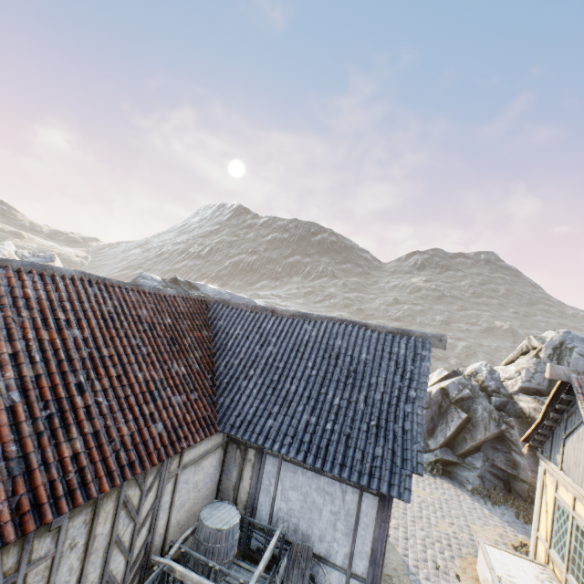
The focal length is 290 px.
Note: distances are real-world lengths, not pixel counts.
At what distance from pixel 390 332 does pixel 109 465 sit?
22.3 feet

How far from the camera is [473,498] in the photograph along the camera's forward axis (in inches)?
460

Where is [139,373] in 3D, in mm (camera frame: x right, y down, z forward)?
(-3188, 1703, 6090)

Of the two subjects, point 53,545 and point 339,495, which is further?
point 339,495

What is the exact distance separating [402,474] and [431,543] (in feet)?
17.5

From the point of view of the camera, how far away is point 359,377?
288 inches

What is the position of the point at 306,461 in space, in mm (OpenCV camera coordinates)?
(297, 3557, 6137)

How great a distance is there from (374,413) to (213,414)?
3.83 meters

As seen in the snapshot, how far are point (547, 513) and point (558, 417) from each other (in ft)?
8.87

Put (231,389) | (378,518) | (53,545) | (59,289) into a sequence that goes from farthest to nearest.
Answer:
(231,389) → (378,518) → (59,289) → (53,545)

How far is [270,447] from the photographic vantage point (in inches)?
254

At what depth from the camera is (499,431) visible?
13.0m

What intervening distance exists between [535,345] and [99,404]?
17985 mm

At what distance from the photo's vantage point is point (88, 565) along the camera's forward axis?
14.3 ft

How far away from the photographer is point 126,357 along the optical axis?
6082 mm

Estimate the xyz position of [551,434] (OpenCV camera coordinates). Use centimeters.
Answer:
(753, 414, 847)

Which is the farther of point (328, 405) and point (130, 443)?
point (328, 405)

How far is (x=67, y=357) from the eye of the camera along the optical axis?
5.07 meters

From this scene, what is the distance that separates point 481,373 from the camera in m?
15.4

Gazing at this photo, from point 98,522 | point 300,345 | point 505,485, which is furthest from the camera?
point 505,485

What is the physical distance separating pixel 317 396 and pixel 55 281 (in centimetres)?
615

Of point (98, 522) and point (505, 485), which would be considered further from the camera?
point (505, 485)

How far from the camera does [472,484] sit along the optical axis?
12469 mm
